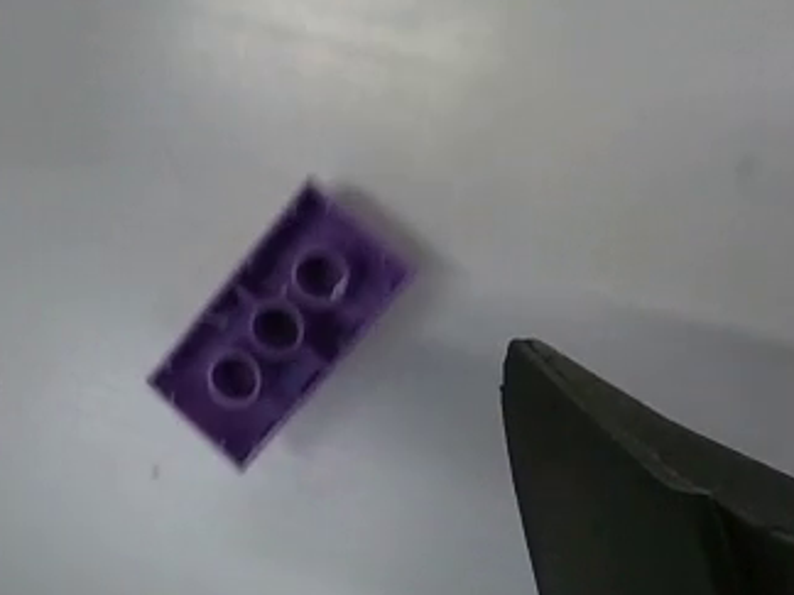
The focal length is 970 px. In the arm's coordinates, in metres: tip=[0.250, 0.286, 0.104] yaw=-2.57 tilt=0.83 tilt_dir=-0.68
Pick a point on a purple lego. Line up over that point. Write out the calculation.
Purple lego: pixel (319, 280)
Where the gripper would land: (356, 296)
Offset right in the image: about -0.009 m
Offset up in the image: about 0.003 m
Image right, in the arm's axes = (cos(yaw), sin(yaw)) = (cos(-2.57), sin(-2.57)) = (-0.841, -0.541)
Image up, in the arm's axes = (-sin(yaw), cos(yaw)) = (0.541, -0.841)
Move = offset right * image right + offset up * image up = -0.009 * (-0.841, -0.541) + 0.003 * (0.541, -0.841) = (0.009, 0.002) m
New position = tip + move = (0.250, 0.286) + (0.009, 0.002) = (0.259, 0.288) m
Length of the move = sqrt(0.009^2 + 0.002^2) = 0.009 m
Lined up already (within 0.02 m)? 0.009 < 0.02, so yes
